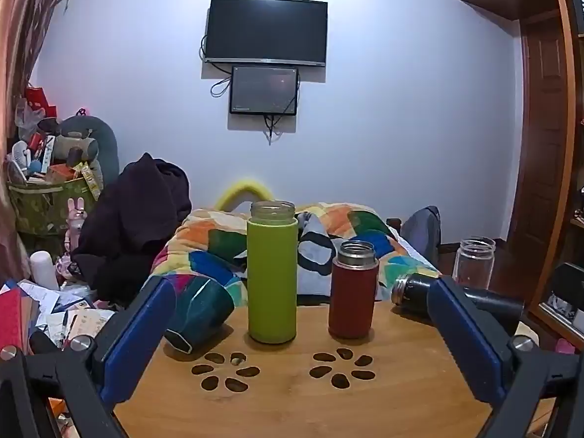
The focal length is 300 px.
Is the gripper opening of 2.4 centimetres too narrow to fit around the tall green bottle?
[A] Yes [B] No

A

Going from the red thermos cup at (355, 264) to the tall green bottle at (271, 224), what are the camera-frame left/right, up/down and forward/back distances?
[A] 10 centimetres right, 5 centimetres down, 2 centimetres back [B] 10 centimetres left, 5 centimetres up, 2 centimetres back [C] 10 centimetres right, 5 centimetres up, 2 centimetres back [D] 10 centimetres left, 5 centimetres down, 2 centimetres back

B

